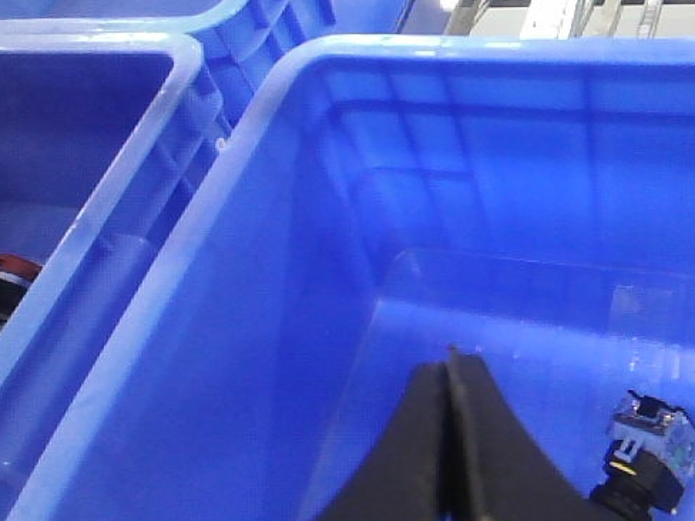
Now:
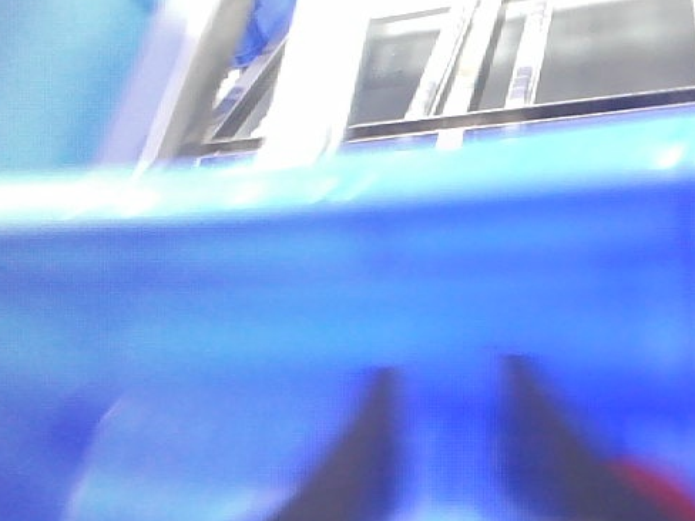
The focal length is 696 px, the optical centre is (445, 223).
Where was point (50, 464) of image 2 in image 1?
[367, 277]
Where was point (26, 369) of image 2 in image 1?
[379, 199]
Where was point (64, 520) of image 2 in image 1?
[368, 320]
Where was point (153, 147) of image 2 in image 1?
hidden
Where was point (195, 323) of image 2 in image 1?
[557, 167]
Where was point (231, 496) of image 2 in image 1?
[504, 318]
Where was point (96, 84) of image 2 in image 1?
[381, 27]
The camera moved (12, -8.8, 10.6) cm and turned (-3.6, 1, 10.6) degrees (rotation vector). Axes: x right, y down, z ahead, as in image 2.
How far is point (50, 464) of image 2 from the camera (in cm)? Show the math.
Match in image 1: (367, 277)
Lens distortion: small
Corrected for the turn = (367, 277) rotated by (3.6, -1, -10.6) degrees = (362, 248)
Disparity in x = 362 - 50 = 312 px
Pixels from centre = 362 - 445 = -83 px
Depth = (focal length × move right - pixels from centre × move ahead) / disparity = (696 × 12 - (-83) × 10.6) / 312 = (8352 - (-879.8)) / 312 = 9231.8 / 312 = 29.6 cm
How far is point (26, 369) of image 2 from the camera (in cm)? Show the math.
Match in image 1: (379, 199)
Lens distortion: small
Corrected for the turn = (379, 199) rotated by (3.6, -1, -10.6) degrees = (359, 169)
Disparity in x = 359 - 26 = 333 px
Pixels from centre = 359 - 445 = -86 px
Depth = (focal length × move right - pixels from centre × move ahead) / disparity = (696 × 12 - (-86) × 10.6) / 333 = (8352 - (-911.6)) / 333 = 9263.6 / 333 = 27.8 cm
